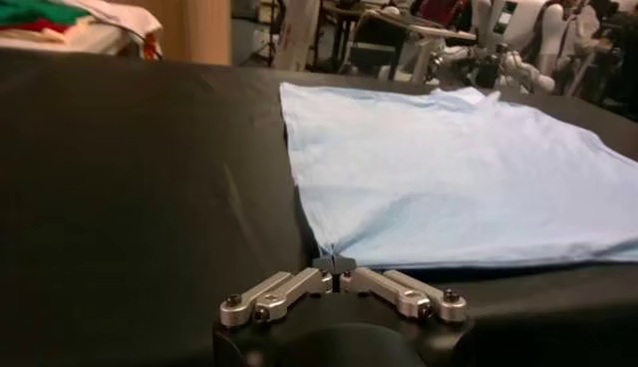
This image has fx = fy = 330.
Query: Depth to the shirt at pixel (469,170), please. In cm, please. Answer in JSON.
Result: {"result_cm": 40.3}
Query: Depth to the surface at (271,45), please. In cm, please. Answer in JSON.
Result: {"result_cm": 335.3}
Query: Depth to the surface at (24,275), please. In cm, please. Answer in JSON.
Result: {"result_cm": 21.7}
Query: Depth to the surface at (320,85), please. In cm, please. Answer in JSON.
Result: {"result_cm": 61.6}
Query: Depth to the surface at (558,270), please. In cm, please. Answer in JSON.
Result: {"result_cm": 28.8}
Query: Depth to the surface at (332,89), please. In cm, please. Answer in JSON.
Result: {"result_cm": 58.9}
